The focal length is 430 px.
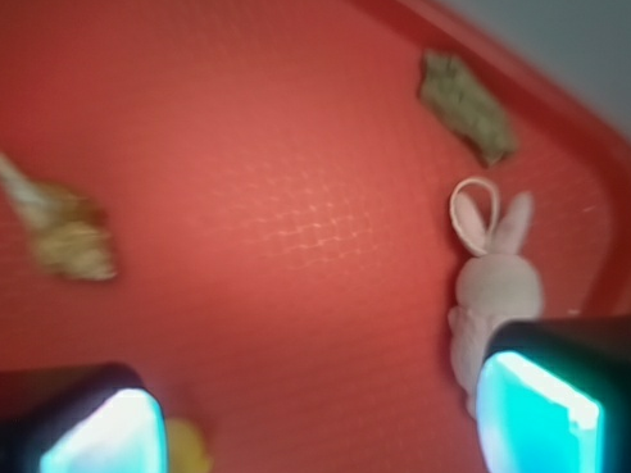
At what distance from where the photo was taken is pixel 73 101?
0.196m

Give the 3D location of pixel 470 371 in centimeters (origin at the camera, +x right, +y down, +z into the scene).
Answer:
(6.7, 5.9, 18.2)

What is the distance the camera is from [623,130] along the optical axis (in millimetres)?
207

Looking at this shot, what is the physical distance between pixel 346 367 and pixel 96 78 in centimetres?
18.3

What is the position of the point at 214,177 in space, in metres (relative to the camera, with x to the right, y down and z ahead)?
(-0.048, -0.028, 0.201)

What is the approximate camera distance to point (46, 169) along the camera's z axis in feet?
0.632

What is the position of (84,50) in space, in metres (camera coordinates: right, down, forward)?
(-0.112, -0.090, 0.199)

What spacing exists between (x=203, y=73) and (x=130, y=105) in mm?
38

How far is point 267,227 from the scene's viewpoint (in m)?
0.202

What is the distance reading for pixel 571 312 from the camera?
0.213 metres

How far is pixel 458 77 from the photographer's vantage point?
0.209 meters

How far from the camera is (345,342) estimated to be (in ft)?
0.659

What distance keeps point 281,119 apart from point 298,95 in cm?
1.5

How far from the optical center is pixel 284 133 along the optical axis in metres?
0.207

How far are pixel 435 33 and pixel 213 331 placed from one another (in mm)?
182

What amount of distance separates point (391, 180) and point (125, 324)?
0.144 meters

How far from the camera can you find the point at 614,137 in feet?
0.688

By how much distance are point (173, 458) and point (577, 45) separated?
26.1cm
